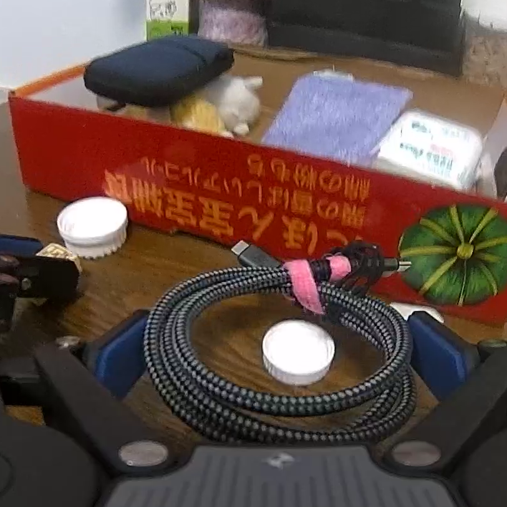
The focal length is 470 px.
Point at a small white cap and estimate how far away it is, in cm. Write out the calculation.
Position in the image: (297, 350)
Edges: (262, 352), (334, 352)
Size in pixels = 334 − 262 = 72 px
Real size ≈ 3.1 cm
Distance = focal length × real size ÷ size in pixels = 470 × 3.1 ÷ 72 = 20.2 cm
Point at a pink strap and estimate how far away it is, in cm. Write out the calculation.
Position in the image: (304, 285)
Edges: (294, 260), (314, 313)
Size in pixels = √((314 − 294)² + (313 − 260)²) = 57 px
Real size ≈ 2.1 cm
Distance = focal length × real size ÷ size in pixels = 470 × 2.1 ÷ 57 = 17.3 cm
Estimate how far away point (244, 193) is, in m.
0.24
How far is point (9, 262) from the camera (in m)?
0.16
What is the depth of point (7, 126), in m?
0.42
